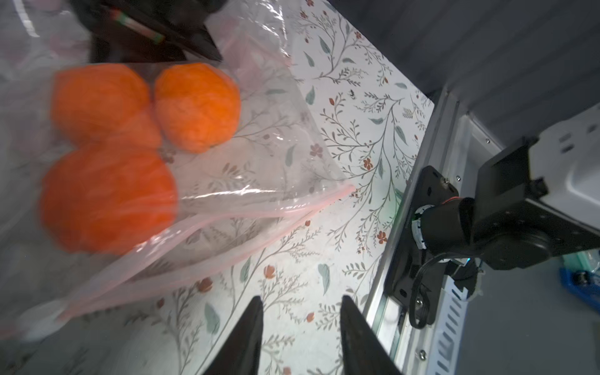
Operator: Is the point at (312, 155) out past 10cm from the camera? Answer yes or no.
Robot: Yes
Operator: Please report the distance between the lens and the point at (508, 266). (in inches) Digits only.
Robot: 7.6
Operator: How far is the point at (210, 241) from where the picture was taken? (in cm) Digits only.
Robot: 19.1
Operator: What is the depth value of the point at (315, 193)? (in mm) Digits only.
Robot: 246
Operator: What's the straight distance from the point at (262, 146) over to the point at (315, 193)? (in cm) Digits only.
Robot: 7.8
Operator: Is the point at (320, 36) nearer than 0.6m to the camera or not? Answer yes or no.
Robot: Yes
